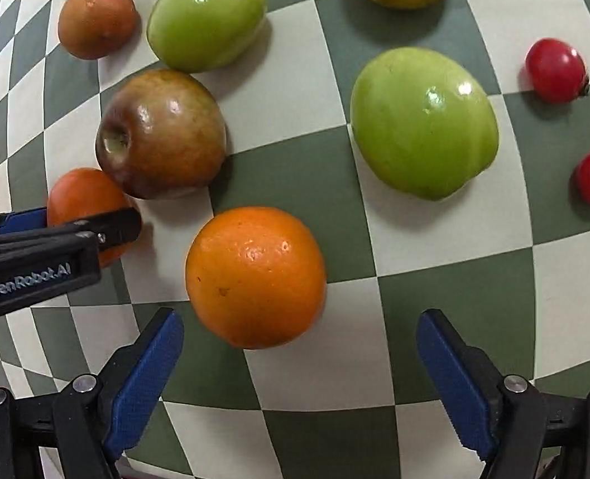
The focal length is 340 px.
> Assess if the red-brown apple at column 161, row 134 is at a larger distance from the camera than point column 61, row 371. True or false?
False
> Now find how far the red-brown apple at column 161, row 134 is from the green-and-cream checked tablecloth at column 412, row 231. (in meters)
0.113
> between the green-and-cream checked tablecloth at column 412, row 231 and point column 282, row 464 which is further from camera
point column 282, row 464
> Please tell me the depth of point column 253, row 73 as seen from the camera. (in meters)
0.156
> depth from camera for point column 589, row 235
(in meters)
0.118
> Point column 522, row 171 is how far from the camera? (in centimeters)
12.6
